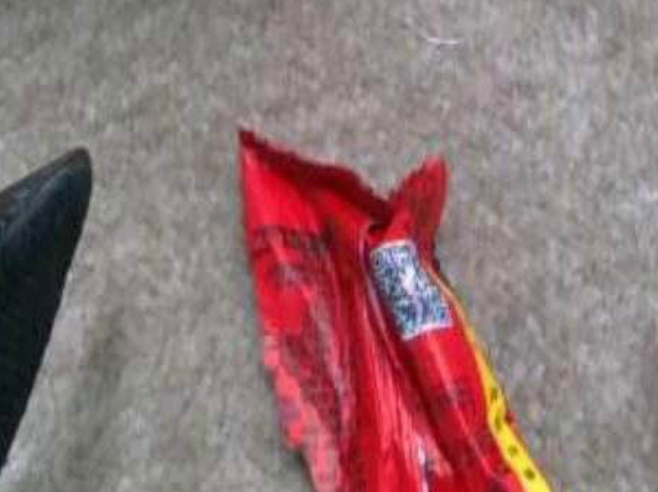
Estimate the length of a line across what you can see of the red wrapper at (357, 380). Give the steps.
Actual size: about 4.0 cm
Edges: (280, 407), (476, 340)
Size in pixels = sqrt((476 - 280)^2 + (407 - 340)^2) = 207 px
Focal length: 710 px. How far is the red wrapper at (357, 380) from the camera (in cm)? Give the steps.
Distance = focal length * actual size / size in pixels = 710 * 4.0 / 207 = 13.7 cm
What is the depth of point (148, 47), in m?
0.182
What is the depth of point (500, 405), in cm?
13.0
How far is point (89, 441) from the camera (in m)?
0.145
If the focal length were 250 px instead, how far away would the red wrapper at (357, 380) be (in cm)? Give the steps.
Distance = focal length * actual size / size in pixels = 250 * 4.0 / 207 = 4.8 cm
